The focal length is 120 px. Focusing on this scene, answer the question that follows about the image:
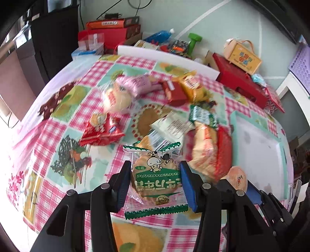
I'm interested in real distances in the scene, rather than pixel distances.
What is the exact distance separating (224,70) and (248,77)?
19.2 cm

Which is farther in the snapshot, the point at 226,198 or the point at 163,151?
the point at 163,151

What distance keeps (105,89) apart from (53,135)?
151 millimetres

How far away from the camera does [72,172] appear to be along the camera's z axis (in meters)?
0.165

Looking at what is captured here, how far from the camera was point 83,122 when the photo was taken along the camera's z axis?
21.6 cm

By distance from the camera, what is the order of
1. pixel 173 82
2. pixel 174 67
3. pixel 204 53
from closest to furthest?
pixel 173 82, pixel 174 67, pixel 204 53

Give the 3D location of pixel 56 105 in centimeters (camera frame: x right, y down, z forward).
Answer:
(-25.0, -7.2, 22.2)

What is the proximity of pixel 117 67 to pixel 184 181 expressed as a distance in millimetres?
348

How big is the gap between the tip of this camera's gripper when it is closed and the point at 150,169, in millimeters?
24

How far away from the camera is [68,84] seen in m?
0.259

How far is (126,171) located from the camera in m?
0.100

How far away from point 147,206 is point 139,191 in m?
0.019

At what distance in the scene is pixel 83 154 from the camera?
0.186 m

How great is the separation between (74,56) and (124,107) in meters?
0.478

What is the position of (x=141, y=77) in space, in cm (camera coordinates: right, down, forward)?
(-2.9, -12.4, 24.0)

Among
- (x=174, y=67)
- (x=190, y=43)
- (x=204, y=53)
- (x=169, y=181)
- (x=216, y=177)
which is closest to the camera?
(x=169, y=181)

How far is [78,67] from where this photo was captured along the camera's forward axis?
30.3cm

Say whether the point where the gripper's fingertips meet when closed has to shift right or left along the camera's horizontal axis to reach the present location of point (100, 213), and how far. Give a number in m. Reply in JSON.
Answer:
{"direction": "left", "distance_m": 0.031}

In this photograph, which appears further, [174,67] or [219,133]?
[174,67]

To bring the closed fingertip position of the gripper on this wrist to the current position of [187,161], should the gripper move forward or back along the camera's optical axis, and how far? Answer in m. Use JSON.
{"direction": "forward", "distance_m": 0.082}

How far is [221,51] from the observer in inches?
19.47

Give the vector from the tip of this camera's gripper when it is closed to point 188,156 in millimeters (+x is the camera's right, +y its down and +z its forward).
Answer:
(65, 8, 88)

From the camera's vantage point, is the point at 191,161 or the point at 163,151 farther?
the point at 191,161

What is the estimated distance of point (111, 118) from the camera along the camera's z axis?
0.178 metres

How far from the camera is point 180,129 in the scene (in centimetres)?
20.5

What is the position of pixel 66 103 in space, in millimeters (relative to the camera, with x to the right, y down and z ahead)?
(-218, -75, 230)

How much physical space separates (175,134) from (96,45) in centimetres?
56.8
